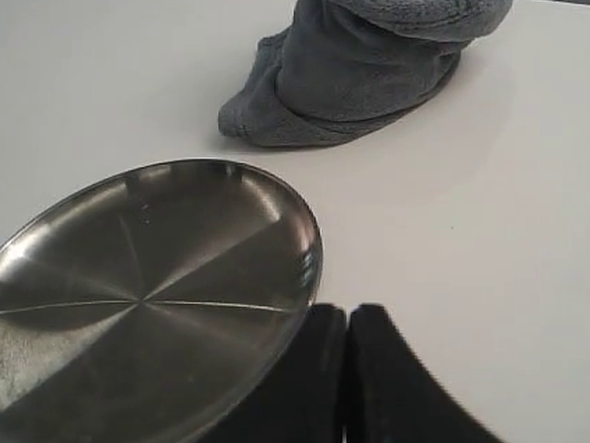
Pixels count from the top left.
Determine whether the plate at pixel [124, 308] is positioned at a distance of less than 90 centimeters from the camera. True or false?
true
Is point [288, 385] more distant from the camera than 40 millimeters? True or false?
true
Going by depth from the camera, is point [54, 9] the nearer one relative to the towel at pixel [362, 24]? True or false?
false
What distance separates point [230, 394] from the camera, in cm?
It's 40.8 centimeters away.
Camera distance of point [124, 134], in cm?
63.7 centimeters from the camera.
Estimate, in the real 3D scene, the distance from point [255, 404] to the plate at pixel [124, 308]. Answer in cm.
Approximately 41.2 centimeters.
